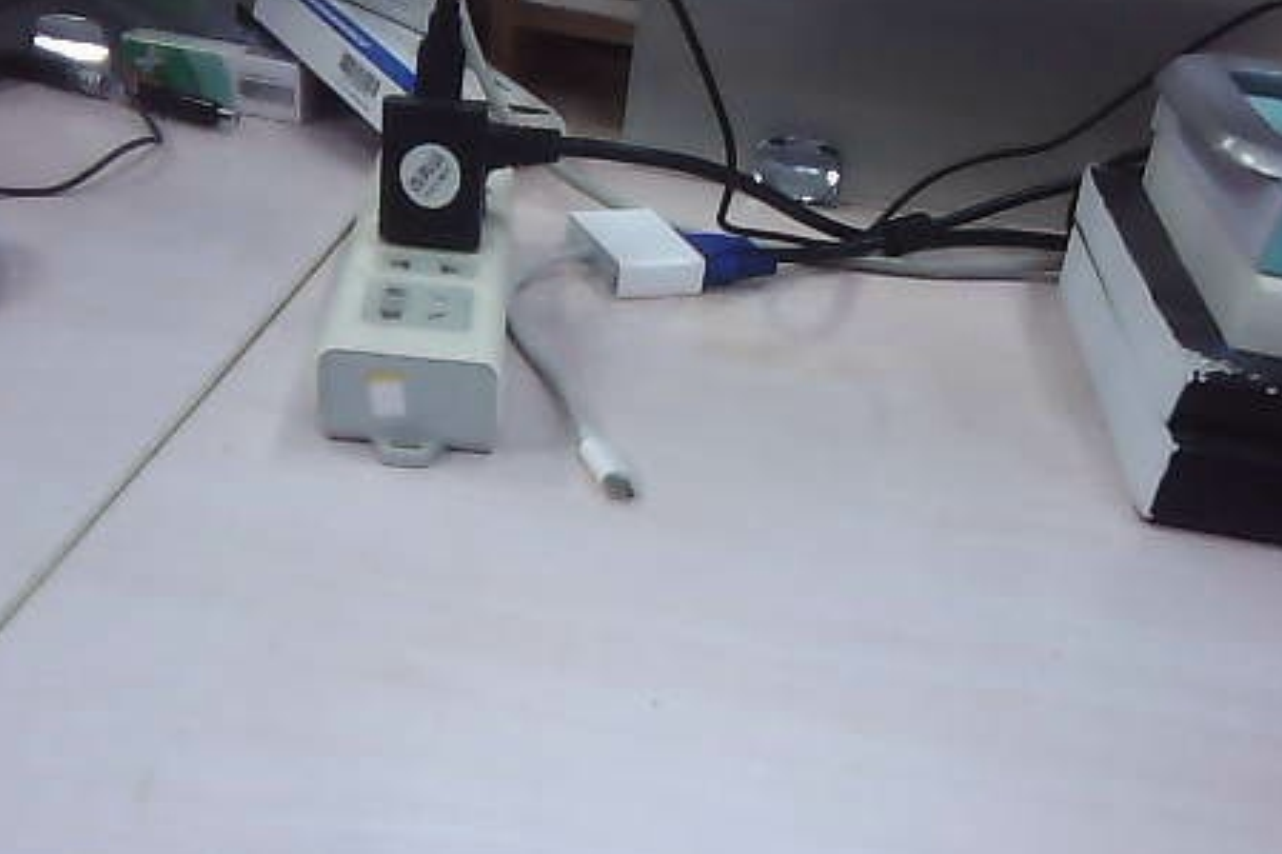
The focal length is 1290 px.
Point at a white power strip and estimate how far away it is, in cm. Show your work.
Position in the image: (415, 321)
Endpoints: (327, 311), (503, 325)
Span in pixels = sqrt((503 - 327)^2 + (325 - 311)^2) = 177 px
Actual span: about 5.5 cm
Distance from the camera = focal length * actual span / span in pixels = 1290 * 5.5 / 177 = 40.1 cm
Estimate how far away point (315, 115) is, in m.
0.65
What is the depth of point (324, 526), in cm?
37.1
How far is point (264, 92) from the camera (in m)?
0.64
